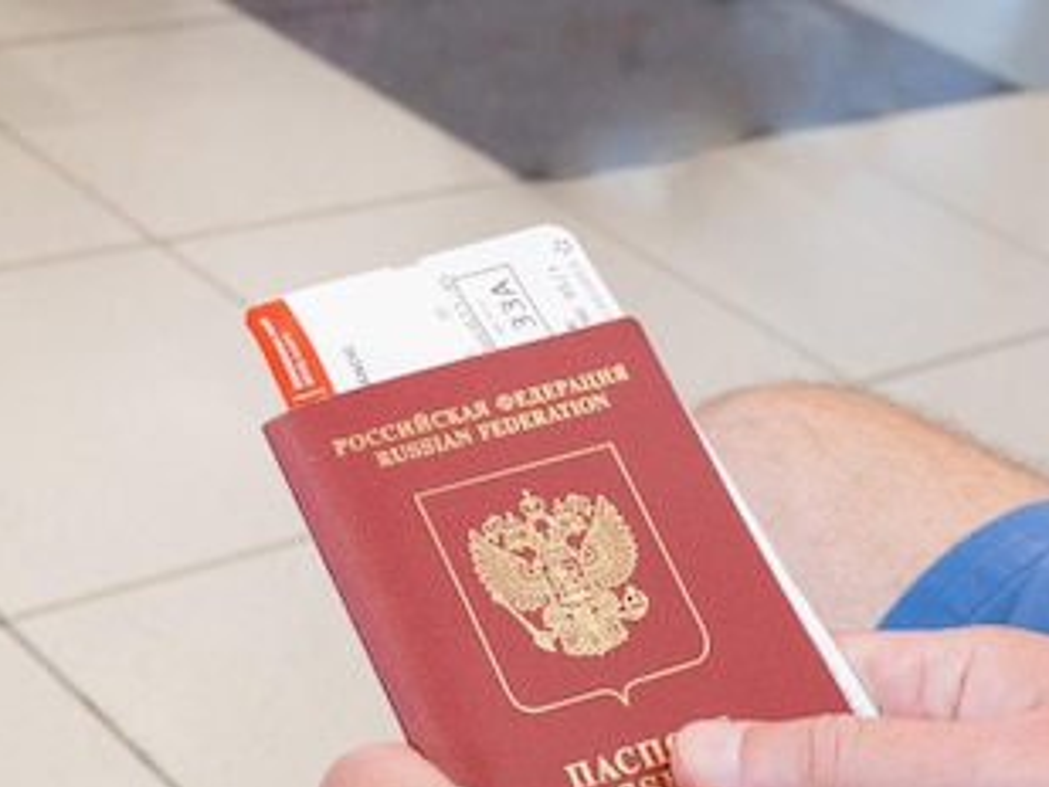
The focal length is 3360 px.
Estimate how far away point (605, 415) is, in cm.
75.9
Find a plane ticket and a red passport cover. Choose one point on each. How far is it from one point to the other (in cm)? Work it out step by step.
Plane ticket: at (429, 313), depth ≈ 76.6 cm
Red passport cover: at (551, 571), depth ≈ 73.4 cm
Offset across the image ≈ 6.5 cm
Depth offset = 76.6 - 73.4 = 3.2 cm
Total distance = √(offset across the image² + depth offset²) = √(6.5² + 3.2²) = 7.2 cm
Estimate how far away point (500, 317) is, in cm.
77.3
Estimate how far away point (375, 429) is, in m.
0.74
